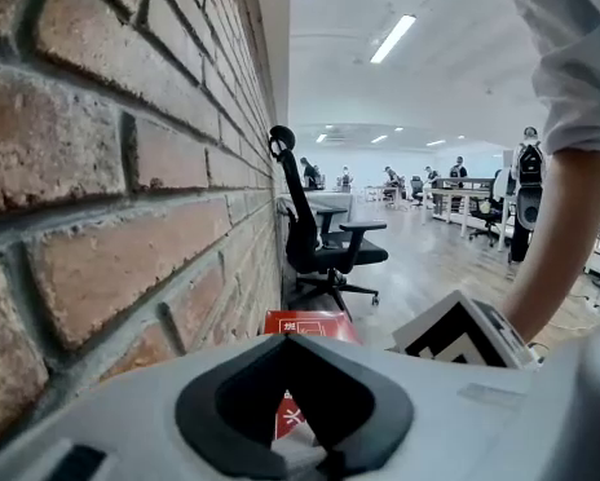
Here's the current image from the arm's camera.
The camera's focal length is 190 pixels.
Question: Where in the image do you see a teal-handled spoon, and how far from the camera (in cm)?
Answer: not in this picture

Question: Where in the image can you see any box?
Answer: 307,327

Question: Find the depth of point 445,303. Use cm. Digits only.
Answer: 10.7

